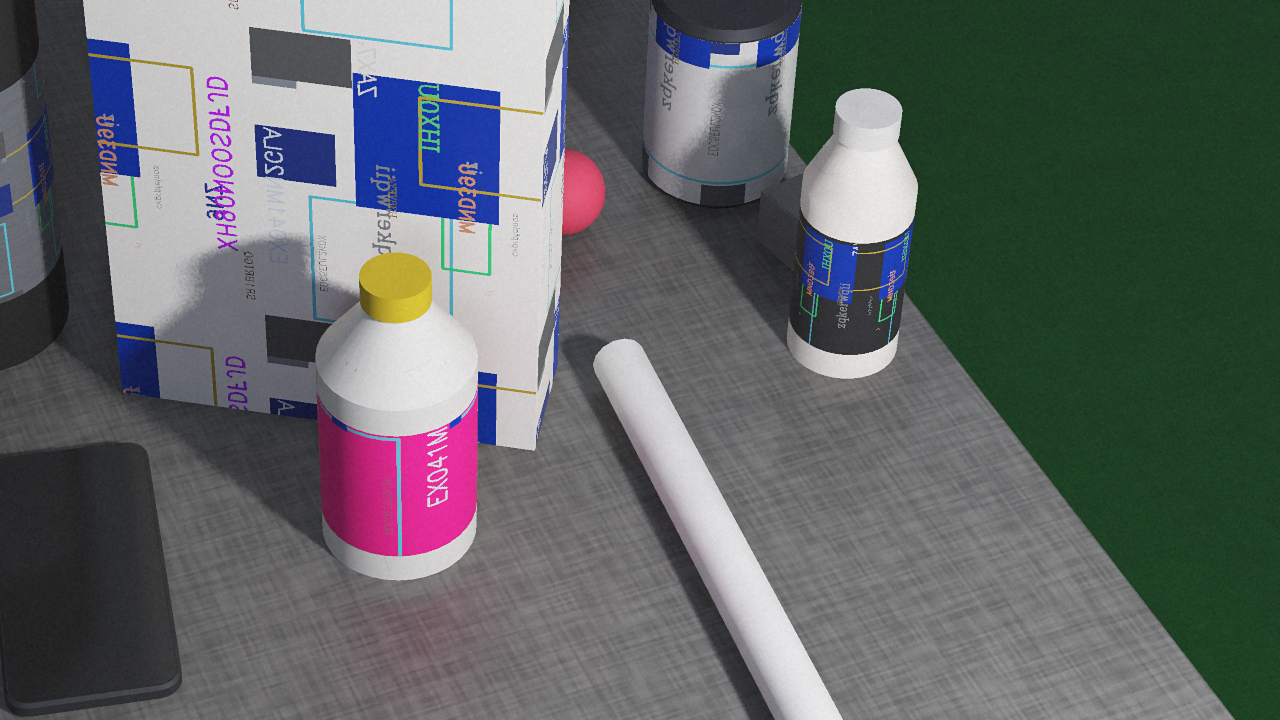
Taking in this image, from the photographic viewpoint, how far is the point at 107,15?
4.078 feet

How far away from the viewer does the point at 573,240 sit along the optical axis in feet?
4.87

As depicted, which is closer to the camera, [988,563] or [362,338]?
[362,338]

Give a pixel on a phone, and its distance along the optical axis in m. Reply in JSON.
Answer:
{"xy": [83, 582], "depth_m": 1.288}

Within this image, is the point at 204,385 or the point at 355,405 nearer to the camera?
the point at 355,405

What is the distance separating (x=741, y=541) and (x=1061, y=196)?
5.924 feet

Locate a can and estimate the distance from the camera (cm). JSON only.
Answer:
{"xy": [719, 97], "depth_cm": 145.6}

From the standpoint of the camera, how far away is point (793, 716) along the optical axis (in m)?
1.23

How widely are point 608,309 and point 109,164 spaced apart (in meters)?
0.27

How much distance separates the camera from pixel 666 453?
1340mm

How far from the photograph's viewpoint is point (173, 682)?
1250mm

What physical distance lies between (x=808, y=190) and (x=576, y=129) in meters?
0.22

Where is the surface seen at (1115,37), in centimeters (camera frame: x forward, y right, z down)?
(325.9, 51.7, -35.1)

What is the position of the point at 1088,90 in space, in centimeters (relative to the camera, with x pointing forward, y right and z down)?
(318.5, 47.7, -28.6)

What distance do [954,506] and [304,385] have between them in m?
0.30

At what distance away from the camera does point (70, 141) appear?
1.53 metres

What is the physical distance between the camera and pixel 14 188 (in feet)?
4.39

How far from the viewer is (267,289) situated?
1331mm

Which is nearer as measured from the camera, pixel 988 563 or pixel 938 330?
pixel 988 563
